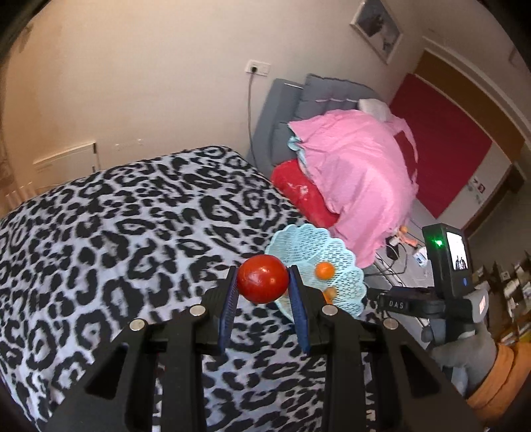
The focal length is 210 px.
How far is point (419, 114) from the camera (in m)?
2.09
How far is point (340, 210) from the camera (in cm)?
113.9
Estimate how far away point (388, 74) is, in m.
1.81
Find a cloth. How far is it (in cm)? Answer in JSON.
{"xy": [354, 159], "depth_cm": 105.9}
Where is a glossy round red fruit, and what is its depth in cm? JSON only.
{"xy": [262, 276], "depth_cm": 10.6}
